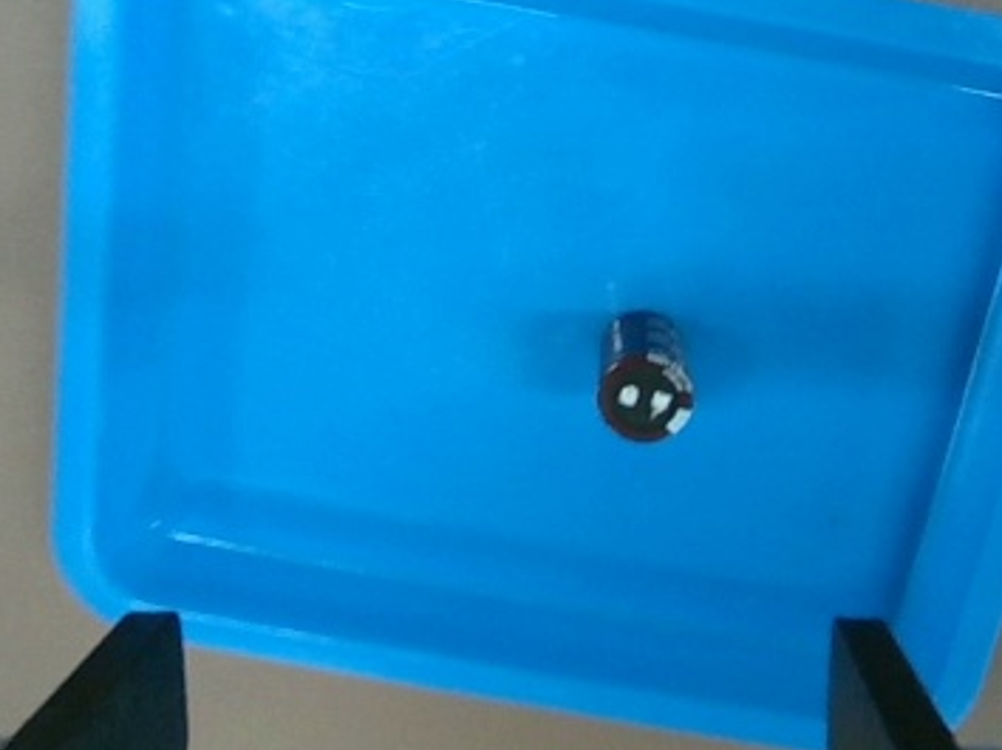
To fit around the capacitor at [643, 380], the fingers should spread 27 millimeters.
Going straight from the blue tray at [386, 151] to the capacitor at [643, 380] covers 118 millimeters.
